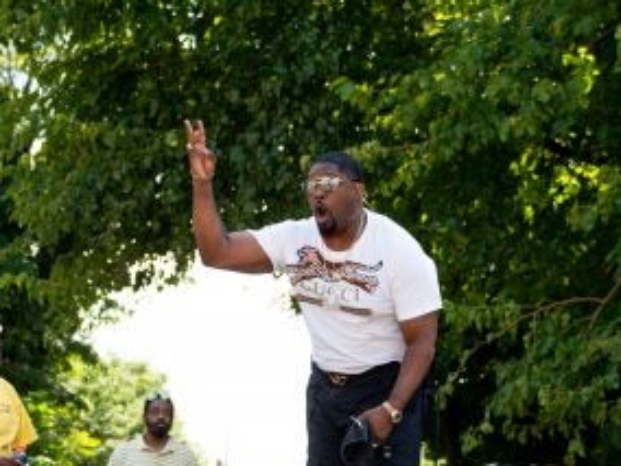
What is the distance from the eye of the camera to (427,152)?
12.9 meters

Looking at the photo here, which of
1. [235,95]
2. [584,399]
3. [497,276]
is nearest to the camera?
[584,399]

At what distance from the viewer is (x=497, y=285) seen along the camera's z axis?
48.3 feet

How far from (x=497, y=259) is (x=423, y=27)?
4.48 meters

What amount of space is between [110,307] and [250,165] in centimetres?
758

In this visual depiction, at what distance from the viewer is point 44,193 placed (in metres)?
18.5

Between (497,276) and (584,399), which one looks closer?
(584,399)

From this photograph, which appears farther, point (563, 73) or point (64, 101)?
point (64, 101)

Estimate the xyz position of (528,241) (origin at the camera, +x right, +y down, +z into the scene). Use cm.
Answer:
(189, 8, 1451)

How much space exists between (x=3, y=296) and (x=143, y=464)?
80.7 feet

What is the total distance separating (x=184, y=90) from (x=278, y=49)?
50.8 inches

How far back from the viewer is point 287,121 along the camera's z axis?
686 inches

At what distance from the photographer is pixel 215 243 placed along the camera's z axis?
6.34 m

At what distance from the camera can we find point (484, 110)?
12000 mm

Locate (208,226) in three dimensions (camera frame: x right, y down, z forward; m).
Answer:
(-0.38, -0.02, 6.26)

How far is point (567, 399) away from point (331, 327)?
5115mm

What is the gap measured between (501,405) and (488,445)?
57.7 ft

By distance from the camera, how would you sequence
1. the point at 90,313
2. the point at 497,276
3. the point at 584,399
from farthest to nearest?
the point at 90,313, the point at 497,276, the point at 584,399

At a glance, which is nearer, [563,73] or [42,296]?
[563,73]

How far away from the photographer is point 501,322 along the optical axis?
12451 mm

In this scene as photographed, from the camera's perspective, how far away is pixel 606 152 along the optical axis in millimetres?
12961

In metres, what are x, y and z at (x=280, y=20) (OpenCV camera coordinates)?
(-0.32, -2.28, 18.04)

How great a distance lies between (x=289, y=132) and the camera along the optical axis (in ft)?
57.1
